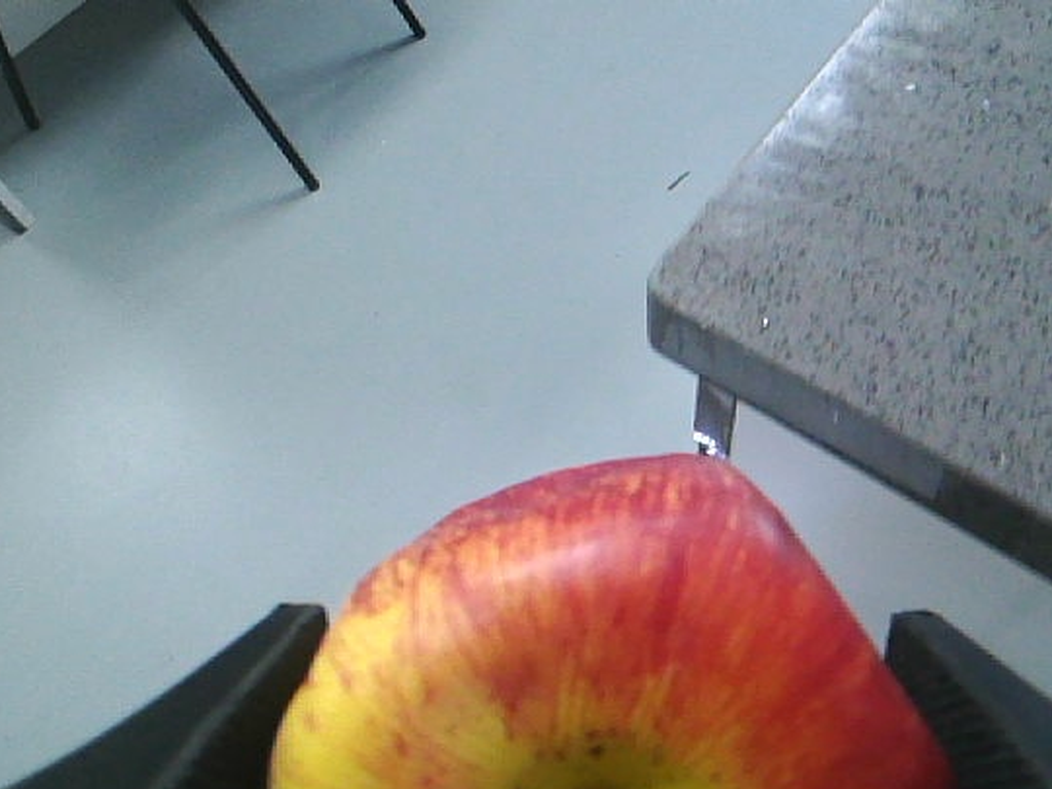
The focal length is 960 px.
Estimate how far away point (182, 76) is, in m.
1.598
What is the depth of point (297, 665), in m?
0.100
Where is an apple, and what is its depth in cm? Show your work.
Pixel: (616, 721)
Endpoints: (297, 694), (902, 694)
Span in the image = 902 - 297 = 605 px
Actual span: about 5.9 cm
Depth = focal length * actual span / span in the image = 960 * 5.9 / 605 = 9.4 cm
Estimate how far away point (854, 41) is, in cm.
39.5
